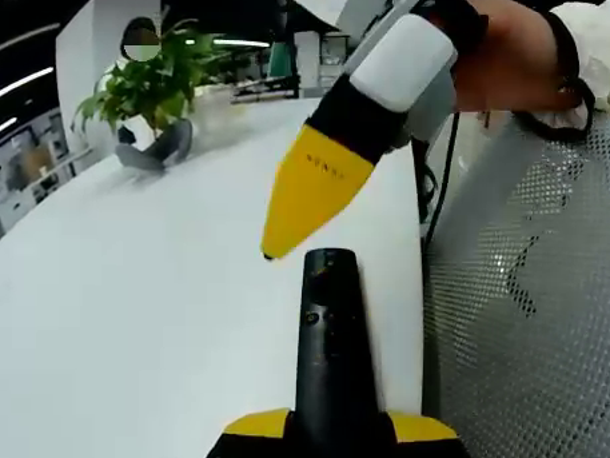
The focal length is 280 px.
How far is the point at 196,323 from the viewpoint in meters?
0.17

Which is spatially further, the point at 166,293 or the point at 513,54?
the point at 166,293

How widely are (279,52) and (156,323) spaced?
1779 millimetres

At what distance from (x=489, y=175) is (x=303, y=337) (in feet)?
0.56

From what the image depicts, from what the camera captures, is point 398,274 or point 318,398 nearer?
point 318,398

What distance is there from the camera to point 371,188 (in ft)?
1.05

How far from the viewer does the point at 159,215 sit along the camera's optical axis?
12.83 inches

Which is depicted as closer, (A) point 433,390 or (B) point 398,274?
(A) point 433,390

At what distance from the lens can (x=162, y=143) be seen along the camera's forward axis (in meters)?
0.55

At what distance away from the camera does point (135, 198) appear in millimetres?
402

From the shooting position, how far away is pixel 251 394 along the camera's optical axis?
12.7 cm

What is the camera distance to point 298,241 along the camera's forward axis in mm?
96

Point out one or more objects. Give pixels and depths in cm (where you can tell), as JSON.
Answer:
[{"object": "white mesh chair", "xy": [595, 327]}, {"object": "slim black remote", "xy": [329, 341], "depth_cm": 12.3}, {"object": "white table", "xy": [142, 327], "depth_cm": 17.3}, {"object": "potted plant", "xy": [148, 87], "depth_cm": 47.9}]

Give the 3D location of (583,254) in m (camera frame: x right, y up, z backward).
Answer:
(0.132, -0.006, -0.085)

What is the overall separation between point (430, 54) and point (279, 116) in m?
0.85

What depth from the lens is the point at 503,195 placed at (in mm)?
155

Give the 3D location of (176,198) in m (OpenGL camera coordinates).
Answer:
(-0.179, 0.047, -0.365)

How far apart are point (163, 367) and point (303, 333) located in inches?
3.69
